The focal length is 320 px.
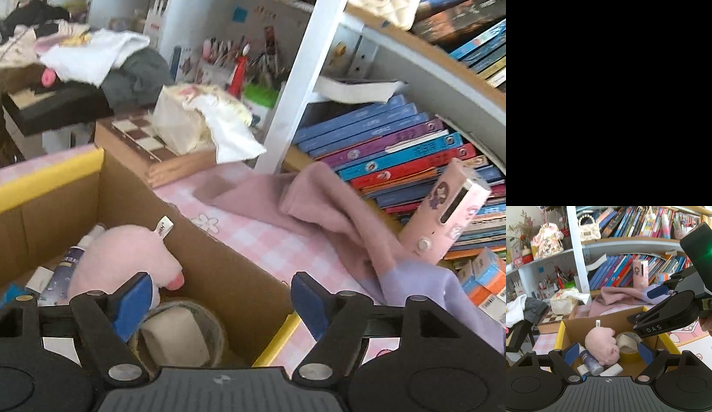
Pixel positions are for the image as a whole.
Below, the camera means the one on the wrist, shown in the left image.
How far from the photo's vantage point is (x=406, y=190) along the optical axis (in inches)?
20.38

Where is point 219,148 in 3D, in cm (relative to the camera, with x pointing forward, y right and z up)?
(38.2, -4.0, 6.8)

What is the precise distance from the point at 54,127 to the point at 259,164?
0.404 metres

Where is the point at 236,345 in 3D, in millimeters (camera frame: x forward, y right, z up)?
(273, -12, -125)

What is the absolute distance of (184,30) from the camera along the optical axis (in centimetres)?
73.5

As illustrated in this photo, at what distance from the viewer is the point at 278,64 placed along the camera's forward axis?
73.2 centimetres

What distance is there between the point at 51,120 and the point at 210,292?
0.483 metres

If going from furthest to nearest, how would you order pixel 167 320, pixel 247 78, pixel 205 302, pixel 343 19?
pixel 247 78 > pixel 343 19 > pixel 205 302 > pixel 167 320

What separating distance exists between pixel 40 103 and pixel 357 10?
0.585 meters

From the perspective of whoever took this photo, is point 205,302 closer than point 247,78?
Yes

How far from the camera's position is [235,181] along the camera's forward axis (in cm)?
52.8

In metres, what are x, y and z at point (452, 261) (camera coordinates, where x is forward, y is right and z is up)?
(0.501, 0.367, -0.100)

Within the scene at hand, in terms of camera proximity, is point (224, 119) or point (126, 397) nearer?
point (126, 397)

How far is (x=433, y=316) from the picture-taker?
7.6 cm

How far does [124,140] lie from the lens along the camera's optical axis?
43.7cm

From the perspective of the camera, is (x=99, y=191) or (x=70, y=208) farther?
(x=99, y=191)

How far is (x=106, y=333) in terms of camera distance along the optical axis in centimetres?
6.8

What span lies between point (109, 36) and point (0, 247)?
1.832 ft

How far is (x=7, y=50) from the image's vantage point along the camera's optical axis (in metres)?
0.539

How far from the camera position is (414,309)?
0.079 metres

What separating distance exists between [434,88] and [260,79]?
0.387 metres

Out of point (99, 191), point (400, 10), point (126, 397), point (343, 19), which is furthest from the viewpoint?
point (343, 19)

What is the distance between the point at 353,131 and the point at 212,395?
562 mm
